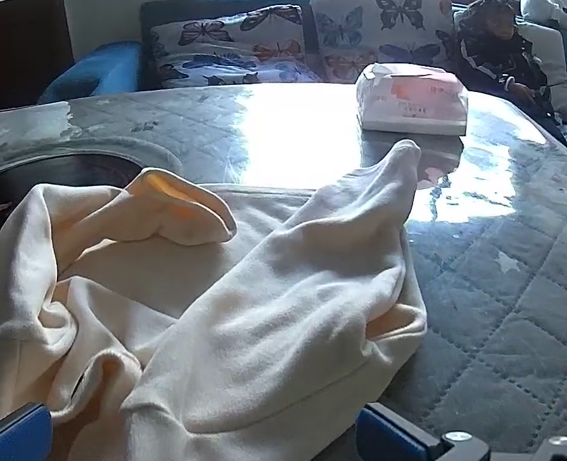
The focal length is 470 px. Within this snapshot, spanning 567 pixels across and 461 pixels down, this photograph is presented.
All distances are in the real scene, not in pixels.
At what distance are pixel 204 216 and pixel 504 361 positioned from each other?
0.645 ft

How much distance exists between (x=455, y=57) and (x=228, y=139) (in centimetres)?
161.5

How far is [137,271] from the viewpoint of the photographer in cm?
28.1

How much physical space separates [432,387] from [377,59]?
178.4 centimetres

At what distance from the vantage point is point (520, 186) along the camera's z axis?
412 millimetres

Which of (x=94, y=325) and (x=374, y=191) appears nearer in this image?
(x=94, y=325)

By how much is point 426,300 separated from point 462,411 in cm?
8.0

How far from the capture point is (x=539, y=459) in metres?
0.07

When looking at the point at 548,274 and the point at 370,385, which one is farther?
the point at 548,274

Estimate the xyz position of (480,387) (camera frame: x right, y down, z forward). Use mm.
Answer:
(103, 75, 216)

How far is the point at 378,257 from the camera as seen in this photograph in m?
0.28

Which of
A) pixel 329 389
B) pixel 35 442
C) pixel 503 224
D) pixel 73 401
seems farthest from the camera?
pixel 503 224

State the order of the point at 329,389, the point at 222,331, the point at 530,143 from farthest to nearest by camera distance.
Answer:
the point at 530,143 > the point at 222,331 > the point at 329,389

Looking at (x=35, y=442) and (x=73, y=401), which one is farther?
(x=73, y=401)

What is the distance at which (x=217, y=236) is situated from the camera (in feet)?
0.97

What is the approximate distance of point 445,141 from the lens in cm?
49.0

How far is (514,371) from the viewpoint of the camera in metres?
0.23

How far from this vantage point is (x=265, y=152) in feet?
1.48

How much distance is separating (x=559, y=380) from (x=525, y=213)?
0.608 feet

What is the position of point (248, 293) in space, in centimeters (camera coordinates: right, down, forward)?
(-1.9, 3.4, 25.2)

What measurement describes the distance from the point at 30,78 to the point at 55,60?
0.18m

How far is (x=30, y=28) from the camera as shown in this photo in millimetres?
1959

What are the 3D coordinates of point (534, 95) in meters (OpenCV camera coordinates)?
(0.958, -0.528, 1.551)
